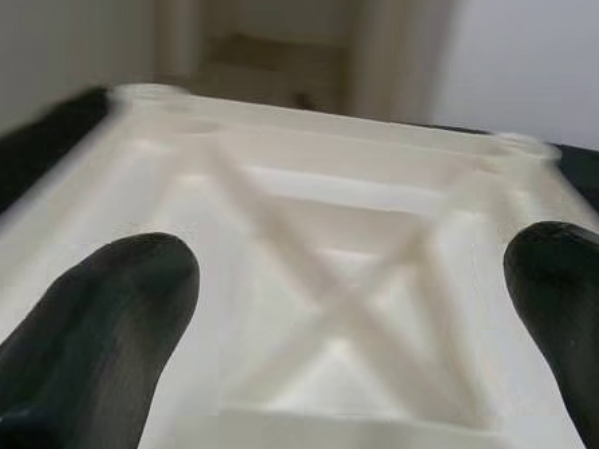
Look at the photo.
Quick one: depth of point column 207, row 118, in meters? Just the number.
0.388
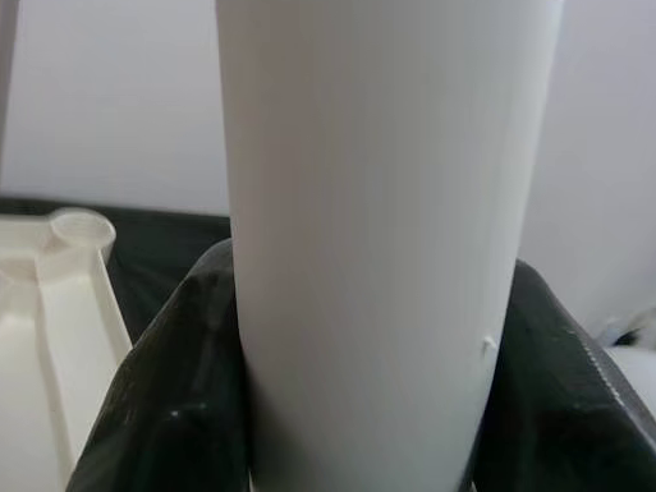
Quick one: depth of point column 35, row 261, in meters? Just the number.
0.453
